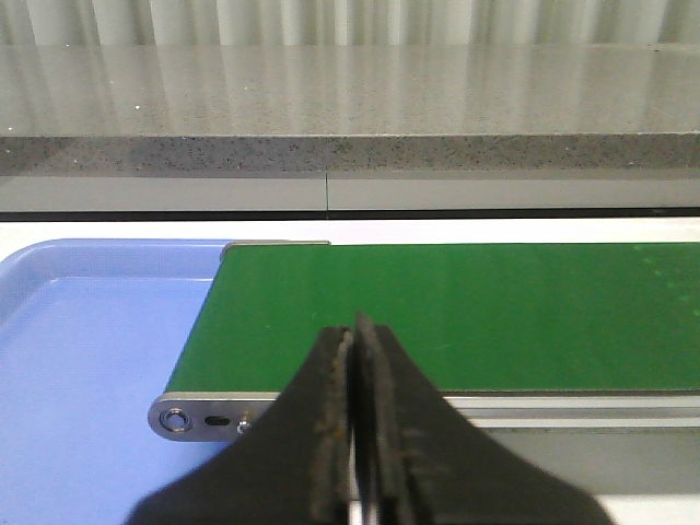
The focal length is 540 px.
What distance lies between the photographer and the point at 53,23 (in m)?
1.039

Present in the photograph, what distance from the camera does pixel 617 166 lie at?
1.786 ft

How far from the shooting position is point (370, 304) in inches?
12.67

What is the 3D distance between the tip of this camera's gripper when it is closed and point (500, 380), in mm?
171

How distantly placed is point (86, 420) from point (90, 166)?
0.306 meters

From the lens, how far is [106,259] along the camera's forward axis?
1.531 ft

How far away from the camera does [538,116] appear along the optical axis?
0.577 metres

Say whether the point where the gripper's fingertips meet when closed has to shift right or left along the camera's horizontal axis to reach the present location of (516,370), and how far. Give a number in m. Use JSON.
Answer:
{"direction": "right", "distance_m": 0.083}

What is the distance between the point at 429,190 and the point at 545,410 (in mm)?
336

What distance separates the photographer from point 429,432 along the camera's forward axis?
7.1 centimetres

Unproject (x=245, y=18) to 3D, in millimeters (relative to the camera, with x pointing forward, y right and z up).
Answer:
(1005, -195, 412)

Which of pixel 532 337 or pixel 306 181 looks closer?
pixel 532 337

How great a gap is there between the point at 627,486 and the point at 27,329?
0.414 metres

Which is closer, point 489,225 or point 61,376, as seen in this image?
point 61,376

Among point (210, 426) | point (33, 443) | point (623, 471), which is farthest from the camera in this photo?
point (33, 443)

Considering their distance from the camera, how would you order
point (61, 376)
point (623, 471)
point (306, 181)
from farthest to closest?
point (306, 181), point (61, 376), point (623, 471)

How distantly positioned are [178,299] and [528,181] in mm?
363

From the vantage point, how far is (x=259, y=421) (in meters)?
0.074

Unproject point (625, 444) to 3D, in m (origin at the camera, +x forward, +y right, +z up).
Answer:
(0.275, 0.138, -0.103)

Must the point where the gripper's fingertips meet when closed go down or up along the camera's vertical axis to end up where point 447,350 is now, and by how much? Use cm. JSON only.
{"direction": "down", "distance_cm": 2.5}

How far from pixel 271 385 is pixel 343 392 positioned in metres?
0.190

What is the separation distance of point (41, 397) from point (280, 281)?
0.561ft

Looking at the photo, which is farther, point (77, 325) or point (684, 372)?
point (77, 325)

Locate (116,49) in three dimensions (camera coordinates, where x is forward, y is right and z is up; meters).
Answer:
(1.001, -0.431, 0.351)

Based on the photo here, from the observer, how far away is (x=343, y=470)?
6.2cm

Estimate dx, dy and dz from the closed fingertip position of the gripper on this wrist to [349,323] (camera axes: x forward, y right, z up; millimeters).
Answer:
(190, 0, -14)

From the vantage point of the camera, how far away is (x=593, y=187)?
1.859 feet
